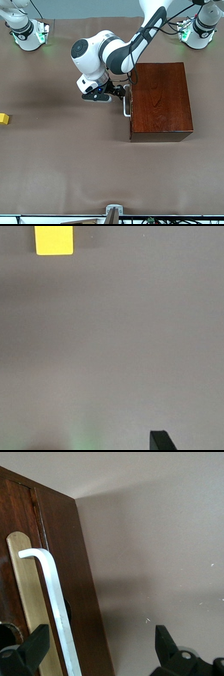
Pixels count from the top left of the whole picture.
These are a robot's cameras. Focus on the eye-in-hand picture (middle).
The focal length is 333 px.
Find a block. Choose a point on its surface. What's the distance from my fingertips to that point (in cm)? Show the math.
Where the fingertips would meet: at (52, 437), depth ~ 16.4 cm
Block: at (55, 234), depth ~ 43.6 cm
Ahead = object depth - fingertip depth = 43.6 - 16.4 = 27.2 cm
Right of the fingertips ~ -1.4 cm
Down from the fingertips ~ -16.8 cm
Distance = sqrt(ahead**2 + right**2 + down**2) = sqrt(27.2**2 + (-1.4)**2 + (-16.8)**2) = 32.0 cm
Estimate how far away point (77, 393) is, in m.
0.61
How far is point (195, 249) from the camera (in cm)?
49.3
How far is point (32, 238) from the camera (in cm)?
48.8
